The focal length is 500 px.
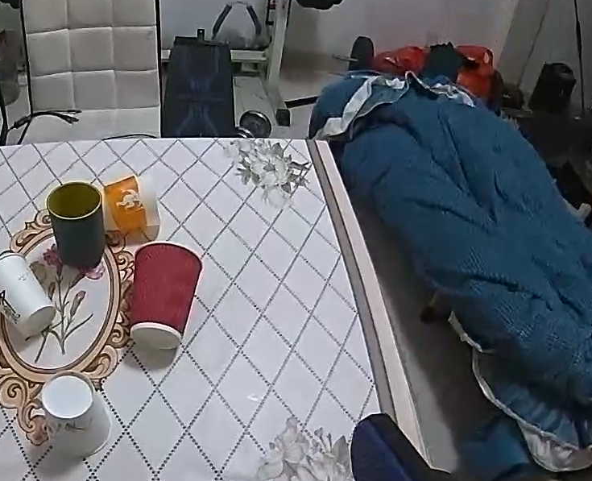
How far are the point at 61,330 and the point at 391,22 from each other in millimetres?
2606

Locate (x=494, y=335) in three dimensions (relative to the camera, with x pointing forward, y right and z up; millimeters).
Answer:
(1184, 517, -224)

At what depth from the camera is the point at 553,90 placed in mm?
2953

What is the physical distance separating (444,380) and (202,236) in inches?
42.50

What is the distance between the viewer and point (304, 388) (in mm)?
584

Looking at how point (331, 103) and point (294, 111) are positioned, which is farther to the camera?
point (294, 111)

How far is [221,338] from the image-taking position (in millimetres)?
605

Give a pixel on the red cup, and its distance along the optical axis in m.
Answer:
(163, 295), 0.549 m

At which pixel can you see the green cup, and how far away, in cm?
(76, 225), 56.0 cm

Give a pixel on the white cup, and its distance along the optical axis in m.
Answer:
(15, 292), 0.512 m

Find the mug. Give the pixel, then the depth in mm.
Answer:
(72, 415), 406 mm

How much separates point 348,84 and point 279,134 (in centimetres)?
42.5

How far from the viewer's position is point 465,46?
2817 millimetres

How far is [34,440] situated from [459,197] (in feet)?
4.506

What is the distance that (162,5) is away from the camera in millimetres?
2223

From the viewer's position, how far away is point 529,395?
109.0cm

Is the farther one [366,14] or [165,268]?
[366,14]

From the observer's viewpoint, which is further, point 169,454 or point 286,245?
point 286,245

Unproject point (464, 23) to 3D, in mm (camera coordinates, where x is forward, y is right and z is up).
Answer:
(2707, 1094, 1287)

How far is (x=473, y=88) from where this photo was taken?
2426 millimetres

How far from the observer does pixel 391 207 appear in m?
1.584
